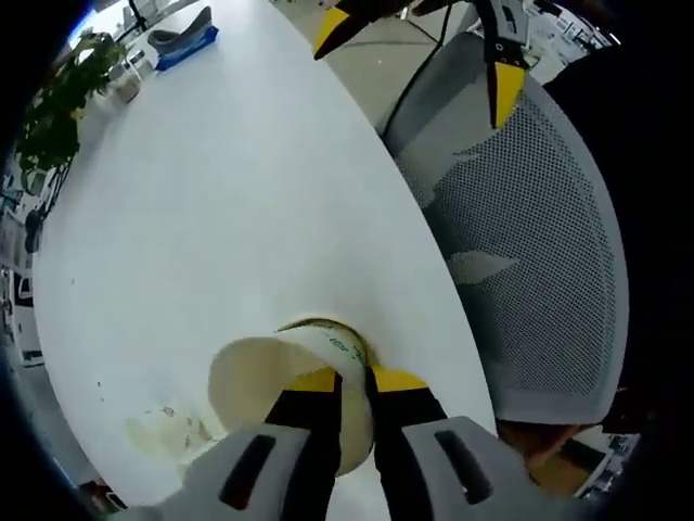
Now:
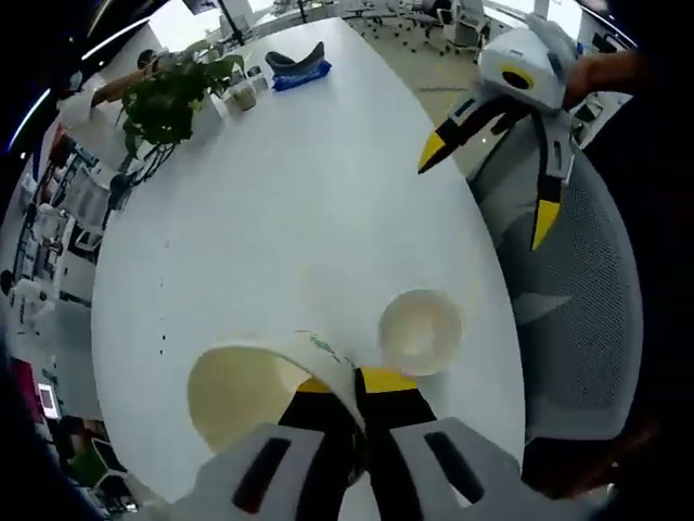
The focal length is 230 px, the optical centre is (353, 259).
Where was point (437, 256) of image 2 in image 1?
[342, 235]
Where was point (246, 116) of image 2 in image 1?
[132, 108]
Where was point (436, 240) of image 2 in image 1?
[338, 213]
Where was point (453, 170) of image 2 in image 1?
[357, 118]
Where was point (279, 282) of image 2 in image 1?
[166, 305]
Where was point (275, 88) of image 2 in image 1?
[159, 68]
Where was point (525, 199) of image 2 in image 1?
[458, 146]
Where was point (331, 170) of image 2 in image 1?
[203, 149]
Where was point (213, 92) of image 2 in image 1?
[96, 93]
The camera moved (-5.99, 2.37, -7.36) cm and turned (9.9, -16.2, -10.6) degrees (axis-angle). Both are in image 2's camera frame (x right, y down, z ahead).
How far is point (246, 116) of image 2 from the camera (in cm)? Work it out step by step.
Match in image 1: (132, 108)
Lens distortion: too large to triangulate
Depth by eye ≈ 48.8 cm
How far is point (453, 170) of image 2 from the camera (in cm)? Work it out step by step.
Match in image 1: (357, 118)
Lens distortion: too large to triangulate
Depth by eye ≈ 33.9 cm
